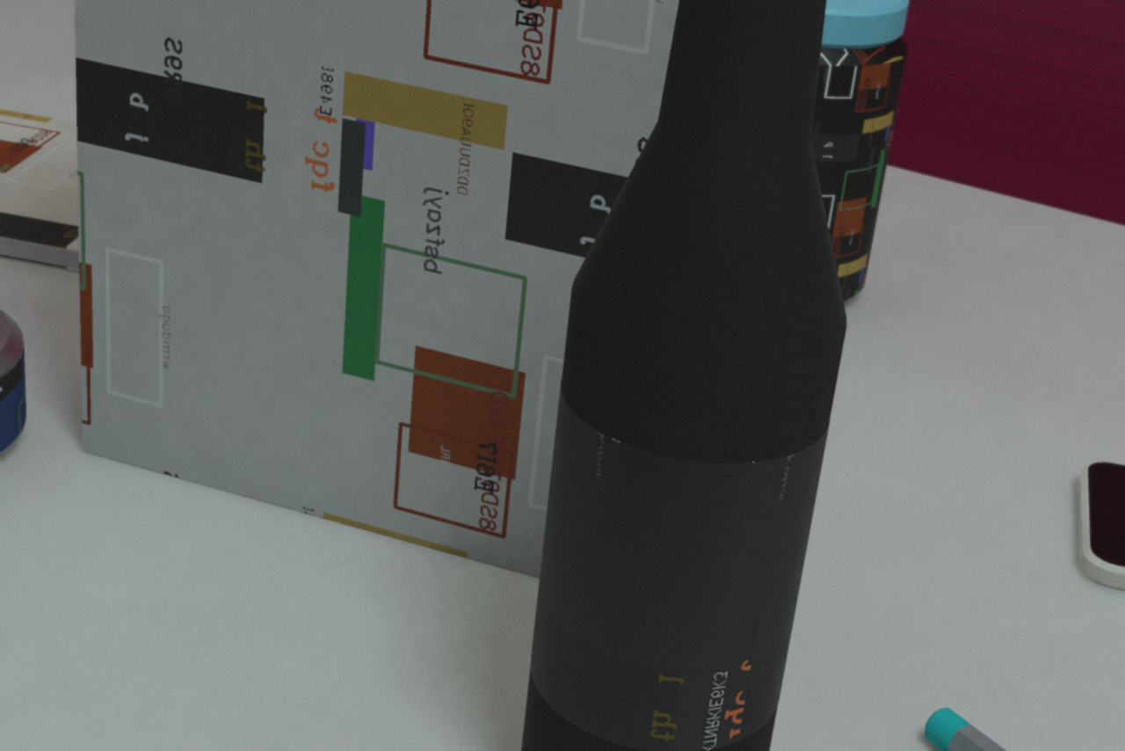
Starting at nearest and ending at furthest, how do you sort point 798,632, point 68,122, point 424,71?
1. point 424,71
2. point 798,632
3. point 68,122

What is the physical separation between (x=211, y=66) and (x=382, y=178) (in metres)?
0.058

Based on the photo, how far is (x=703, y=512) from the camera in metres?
0.401

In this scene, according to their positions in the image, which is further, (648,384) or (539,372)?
(539,372)

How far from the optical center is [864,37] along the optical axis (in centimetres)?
70.0

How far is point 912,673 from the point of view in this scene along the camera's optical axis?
0.537 metres

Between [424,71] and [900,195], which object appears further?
[900,195]

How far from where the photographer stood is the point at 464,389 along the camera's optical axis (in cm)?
54.4

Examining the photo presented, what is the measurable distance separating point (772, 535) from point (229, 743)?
15.8 centimetres

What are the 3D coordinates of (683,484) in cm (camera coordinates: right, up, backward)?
(2.5, -2.3, -39.9)

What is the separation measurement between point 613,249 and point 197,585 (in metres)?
0.204

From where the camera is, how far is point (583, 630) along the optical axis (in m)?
0.424

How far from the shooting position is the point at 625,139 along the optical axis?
0.496 meters

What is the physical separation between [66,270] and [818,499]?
11.80 inches

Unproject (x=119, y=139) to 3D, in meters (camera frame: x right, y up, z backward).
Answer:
(-0.128, 0.068, -0.549)

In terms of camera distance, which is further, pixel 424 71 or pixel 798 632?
pixel 798 632

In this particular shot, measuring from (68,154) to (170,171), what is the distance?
27.4cm

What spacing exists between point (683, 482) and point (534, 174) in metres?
0.138

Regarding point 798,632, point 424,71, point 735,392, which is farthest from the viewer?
point 798,632

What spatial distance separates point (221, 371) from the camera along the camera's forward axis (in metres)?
0.570

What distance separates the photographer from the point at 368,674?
1.679ft

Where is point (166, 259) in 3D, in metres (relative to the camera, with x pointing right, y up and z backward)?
(-0.117, 0.034, -0.561)

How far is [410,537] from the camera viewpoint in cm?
57.1
